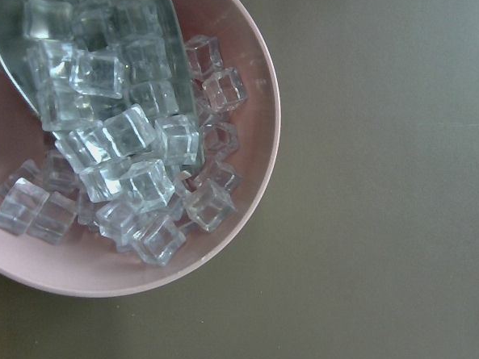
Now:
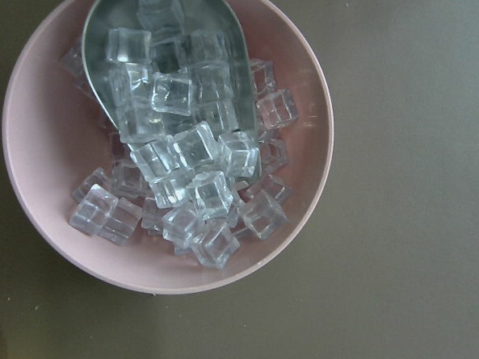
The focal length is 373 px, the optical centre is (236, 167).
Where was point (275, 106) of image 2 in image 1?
[221, 86]
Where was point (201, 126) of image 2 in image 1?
[132, 109]
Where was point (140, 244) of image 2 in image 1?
[80, 242]
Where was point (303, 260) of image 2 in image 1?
[262, 250]
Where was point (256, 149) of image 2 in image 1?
[196, 134]
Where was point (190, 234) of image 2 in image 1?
[129, 229]
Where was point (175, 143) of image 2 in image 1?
[104, 129]
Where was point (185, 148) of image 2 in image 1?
[115, 134]
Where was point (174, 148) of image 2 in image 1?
[104, 134]
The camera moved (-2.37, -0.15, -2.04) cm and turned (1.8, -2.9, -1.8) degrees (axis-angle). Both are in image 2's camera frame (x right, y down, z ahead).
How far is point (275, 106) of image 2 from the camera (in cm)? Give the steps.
Match in image 1: (221, 86)
Lens distortion: small
With the camera's turn undone = (221, 86) rotated by (-1.8, 2.9, 1.8) degrees = (242, 98)
Parallax in x = 242 - 275 = -33 px
Pixels from centre = 242 - 236 = 6 px
Depth = (focal length * move right - pixels from centre * move ahead) / parallax = (373 * (-2.37) - 6 * (-2.04)) / (-33) = (-884.01 - (-12.24)) / (-33) = -871.77 / (-33) = 26.4 cm
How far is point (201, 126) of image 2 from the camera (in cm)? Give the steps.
Match in image 1: (132, 109)
Lens distortion: small
With the camera's turn undone = (132, 109) rotated by (-1.8, 2.9, 1.8) degrees = (154, 119)
Parallax in x = 154 - 201 = -47 px
Pixels from centre = 154 - 236 = -82 px
Depth = (focal length * move right - pixels from centre * move ahead) / parallax = (373 * (-2.37) - (-82) * (-2.04)) / (-47) = (-884.01 - 167.28) / (-47) = -1051.29 / (-47) = 22.4 cm
